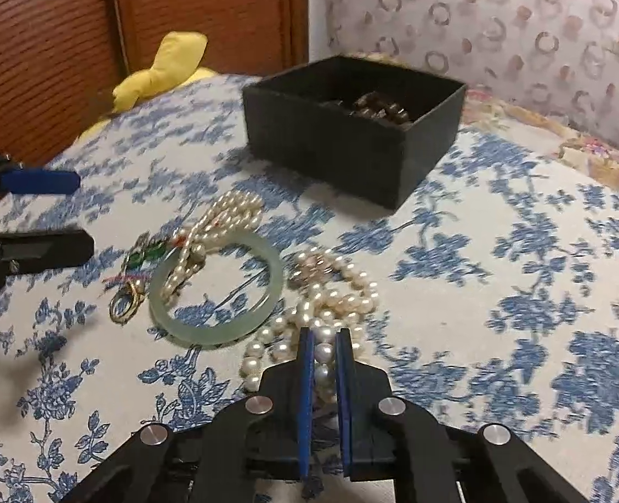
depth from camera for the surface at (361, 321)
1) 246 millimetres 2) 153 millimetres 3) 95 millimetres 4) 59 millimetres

2) 153 millimetres

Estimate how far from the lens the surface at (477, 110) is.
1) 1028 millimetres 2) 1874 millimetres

1) 1028 millimetres

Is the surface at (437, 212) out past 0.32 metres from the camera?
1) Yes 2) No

2) No

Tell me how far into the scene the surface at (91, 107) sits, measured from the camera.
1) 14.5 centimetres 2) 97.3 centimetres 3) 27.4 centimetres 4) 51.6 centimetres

4) 51.6 centimetres

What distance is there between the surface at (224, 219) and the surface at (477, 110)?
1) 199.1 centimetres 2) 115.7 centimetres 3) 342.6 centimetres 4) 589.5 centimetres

2) 115.7 centimetres

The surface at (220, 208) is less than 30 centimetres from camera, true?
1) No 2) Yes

2) Yes

